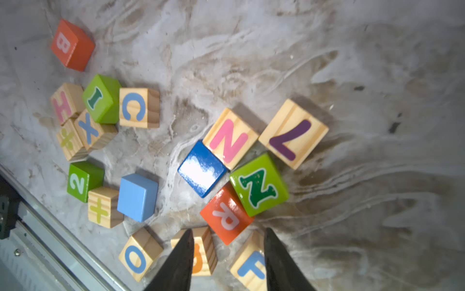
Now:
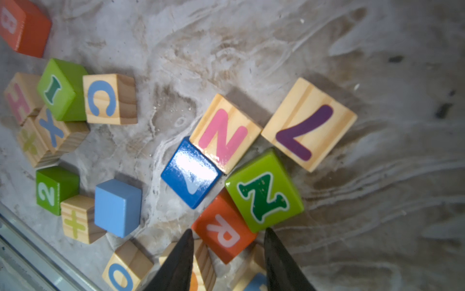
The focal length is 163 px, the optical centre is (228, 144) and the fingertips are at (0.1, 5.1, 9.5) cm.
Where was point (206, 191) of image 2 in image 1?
[213, 183]
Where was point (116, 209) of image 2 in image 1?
[138, 197]
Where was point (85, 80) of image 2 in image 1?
[122, 92]
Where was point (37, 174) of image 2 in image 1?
[70, 167]
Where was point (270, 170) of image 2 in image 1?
[264, 166]
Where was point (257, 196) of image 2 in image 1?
[253, 186]
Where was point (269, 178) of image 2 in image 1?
[263, 173]
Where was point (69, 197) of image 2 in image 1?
[95, 187]
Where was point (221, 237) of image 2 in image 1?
[224, 221]
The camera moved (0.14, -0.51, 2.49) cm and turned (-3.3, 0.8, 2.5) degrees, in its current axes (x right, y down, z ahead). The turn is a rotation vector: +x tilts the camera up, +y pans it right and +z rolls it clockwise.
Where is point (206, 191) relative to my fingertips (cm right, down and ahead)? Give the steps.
In image 1: (213, 183)
Lens distortion: small
Corrected for the turn = (213, 183) rotated by (3.3, -0.8, -2.5) degrees = (212, 174)
Parallax in y = 174 - 191 = -17 px
Pixels from centre = 174 - 144 = 30 px
Depth = (focal length × move down - pixels from centre × move ahead) / parallax = (163 × (-0.51) - 30 × 2.49) / (-17) = (-83.13 - 74.7) / (-17) = -157.83 / (-17) = 9.3 cm
Right of the camera ≈ -1.3 cm
Down from the camera ≈ 2.5 cm
From the fingertips = (right, down, depth) - fingertips = (-1.3, 2.5, 9.3) - (0.1, 5.1, 9.5) = (-1.4, -2.6, -0.2) cm
Between the fingers? no
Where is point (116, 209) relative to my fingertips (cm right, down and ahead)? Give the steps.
In image 1: (138, 197)
Lens distortion: small
Corrected for the turn = (138, 197) rotated by (3.3, -0.8, -2.5) degrees = (139, 191)
Parallax in x = 139 - 116 = 23 px
Pixels from centre = 139 - 228 = -89 px
Depth = (focal length × move right - pixels from centre × move ahead) / parallax = (163 × 0.14 - (-89) × 2.49) / 23 = (22.82 - (-221.61)) / 23 = 244.43 / 23 = 10.6 cm
Right of the camera ≈ -7.3 cm
Down from the camera ≈ 4.0 cm
From the fingertips = (right, down, depth) - fingertips = (-7.3, 4.0, 10.6) - (0.1, 5.1, 9.5) = (-7.4, -1.1, 1.1) cm
Between the fingers? no
